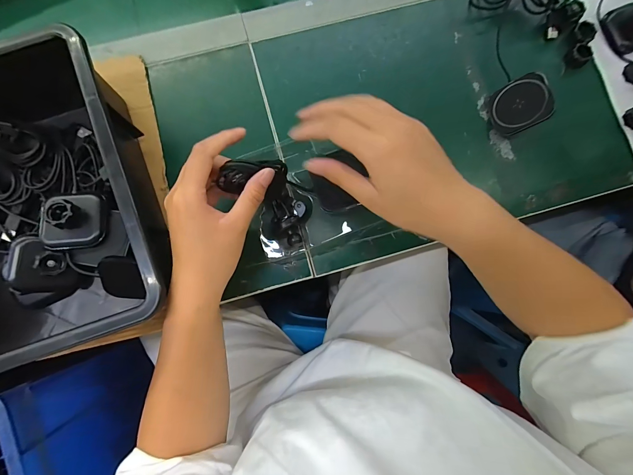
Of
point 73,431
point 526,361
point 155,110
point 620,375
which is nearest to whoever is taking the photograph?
point 620,375

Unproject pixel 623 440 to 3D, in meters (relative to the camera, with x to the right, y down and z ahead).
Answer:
(0.201, 0.133, 0.191)

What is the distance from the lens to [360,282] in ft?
1.600

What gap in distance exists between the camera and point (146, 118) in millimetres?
346

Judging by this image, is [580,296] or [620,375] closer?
[620,375]

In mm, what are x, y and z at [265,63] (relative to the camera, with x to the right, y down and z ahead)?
(-64, -216, 362)

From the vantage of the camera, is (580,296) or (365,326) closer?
(580,296)

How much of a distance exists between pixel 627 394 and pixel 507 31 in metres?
0.411

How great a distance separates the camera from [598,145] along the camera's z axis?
0.365m

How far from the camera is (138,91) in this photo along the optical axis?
347 millimetres

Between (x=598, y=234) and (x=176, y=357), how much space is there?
0.672 metres

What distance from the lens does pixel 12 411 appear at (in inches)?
14.16

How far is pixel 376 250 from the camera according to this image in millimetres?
348

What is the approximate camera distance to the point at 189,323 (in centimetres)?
24.8

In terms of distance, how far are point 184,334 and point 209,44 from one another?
1.127 ft

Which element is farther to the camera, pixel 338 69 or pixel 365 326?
pixel 365 326

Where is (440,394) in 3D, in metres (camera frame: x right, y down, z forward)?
(0.116, 0.148, 0.275)

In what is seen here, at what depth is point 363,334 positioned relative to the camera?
46.8cm

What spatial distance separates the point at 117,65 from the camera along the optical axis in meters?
0.348

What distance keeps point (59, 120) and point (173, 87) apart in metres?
0.137

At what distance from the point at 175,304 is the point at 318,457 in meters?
0.174

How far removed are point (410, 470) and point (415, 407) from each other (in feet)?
0.190

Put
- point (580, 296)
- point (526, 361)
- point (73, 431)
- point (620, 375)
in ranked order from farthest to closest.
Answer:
point (73, 431), point (526, 361), point (580, 296), point (620, 375)
